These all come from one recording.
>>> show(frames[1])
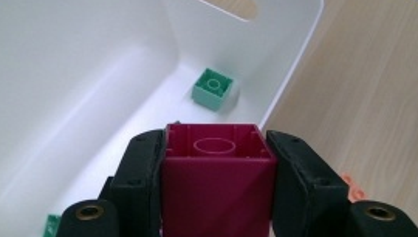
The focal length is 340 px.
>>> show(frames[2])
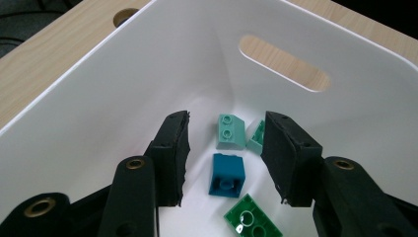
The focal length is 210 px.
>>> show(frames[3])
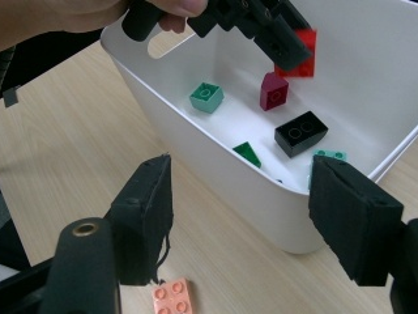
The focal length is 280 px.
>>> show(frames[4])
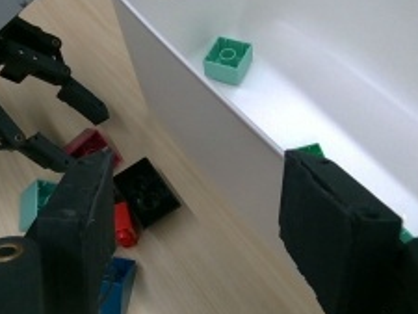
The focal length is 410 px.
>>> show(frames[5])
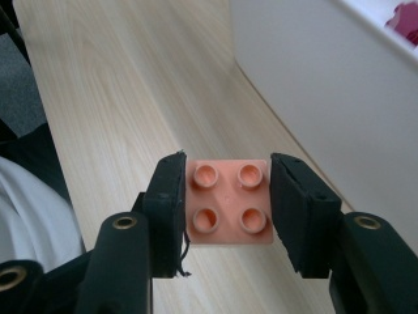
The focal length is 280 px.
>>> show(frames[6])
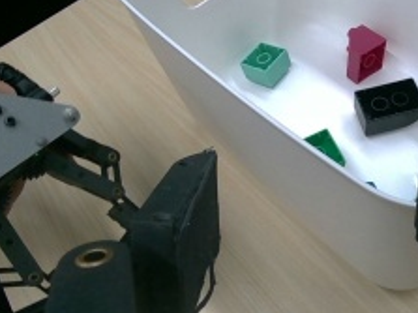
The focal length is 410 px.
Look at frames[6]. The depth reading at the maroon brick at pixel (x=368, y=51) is 314 mm.
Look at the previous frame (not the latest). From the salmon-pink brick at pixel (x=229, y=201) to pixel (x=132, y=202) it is 166 mm.
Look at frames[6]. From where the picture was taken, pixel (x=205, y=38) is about 344 mm away.
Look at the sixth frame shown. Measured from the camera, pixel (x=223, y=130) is 272 mm away.
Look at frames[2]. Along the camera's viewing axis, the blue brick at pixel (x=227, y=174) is 208 mm out.
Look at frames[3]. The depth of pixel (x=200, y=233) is 293 mm.
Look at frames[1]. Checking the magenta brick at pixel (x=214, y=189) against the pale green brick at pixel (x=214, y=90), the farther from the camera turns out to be the pale green brick.
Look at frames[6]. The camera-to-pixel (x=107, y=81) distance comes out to 441 mm.
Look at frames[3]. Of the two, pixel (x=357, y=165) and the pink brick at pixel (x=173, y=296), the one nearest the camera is the pink brick at pixel (x=173, y=296).
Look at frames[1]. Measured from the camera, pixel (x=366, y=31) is 445 mm away.
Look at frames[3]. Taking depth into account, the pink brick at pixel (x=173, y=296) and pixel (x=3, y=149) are 340 mm apart.
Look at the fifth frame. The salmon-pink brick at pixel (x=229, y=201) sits 100 mm from the camera.
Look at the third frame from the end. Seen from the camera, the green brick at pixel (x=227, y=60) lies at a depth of 338 mm.
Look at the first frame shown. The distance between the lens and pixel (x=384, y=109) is 384 mm.
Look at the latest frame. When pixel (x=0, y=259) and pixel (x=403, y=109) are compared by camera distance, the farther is pixel (x=0, y=259).
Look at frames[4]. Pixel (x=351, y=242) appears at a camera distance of 75 mm.
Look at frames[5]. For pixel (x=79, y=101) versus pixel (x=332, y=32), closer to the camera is pixel (x=332, y=32).
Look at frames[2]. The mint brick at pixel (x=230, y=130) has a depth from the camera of 221 mm.
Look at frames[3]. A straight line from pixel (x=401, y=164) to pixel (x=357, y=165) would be 47 mm long.
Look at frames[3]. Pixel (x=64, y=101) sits 449 mm from the camera.
